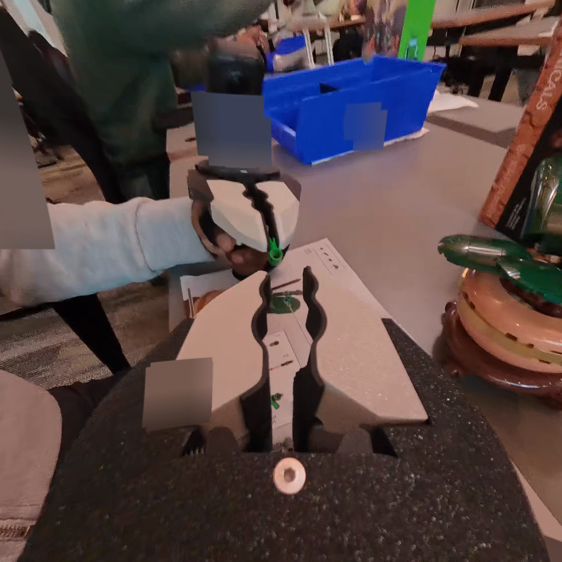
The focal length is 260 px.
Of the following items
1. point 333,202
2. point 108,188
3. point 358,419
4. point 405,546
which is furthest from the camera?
point 108,188

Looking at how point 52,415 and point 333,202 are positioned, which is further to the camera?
point 333,202

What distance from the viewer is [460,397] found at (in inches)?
2.53

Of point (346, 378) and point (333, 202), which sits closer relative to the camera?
point (346, 378)

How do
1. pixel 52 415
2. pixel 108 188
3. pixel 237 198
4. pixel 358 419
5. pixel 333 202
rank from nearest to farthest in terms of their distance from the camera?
1. pixel 358 419
2. pixel 237 198
3. pixel 52 415
4. pixel 333 202
5. pixel 108 188

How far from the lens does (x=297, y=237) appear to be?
0.340 m

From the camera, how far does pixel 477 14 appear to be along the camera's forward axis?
5.588ft

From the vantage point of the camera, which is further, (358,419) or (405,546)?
(358,419)

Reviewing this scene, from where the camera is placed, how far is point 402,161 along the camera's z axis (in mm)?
454

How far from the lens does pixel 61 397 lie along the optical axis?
1.000 ft

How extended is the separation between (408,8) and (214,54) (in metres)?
0.812

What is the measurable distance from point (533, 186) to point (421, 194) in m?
0.213

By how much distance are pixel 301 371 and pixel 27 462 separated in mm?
233

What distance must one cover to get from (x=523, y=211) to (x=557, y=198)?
0.138 metres

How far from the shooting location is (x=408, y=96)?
0.471 m

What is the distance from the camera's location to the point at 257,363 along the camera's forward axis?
76mm

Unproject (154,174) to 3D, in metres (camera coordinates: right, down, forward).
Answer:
(-0.384, -0.323, 0.840)

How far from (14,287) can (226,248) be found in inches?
10.29

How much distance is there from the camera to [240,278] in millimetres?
292

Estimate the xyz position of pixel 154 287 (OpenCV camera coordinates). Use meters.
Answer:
(-0.647, 0.036, 1.386)

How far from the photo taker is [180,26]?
0.682 metres

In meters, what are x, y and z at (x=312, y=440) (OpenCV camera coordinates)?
(0.021, 0.104, 0.165)

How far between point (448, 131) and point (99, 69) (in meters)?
0.855
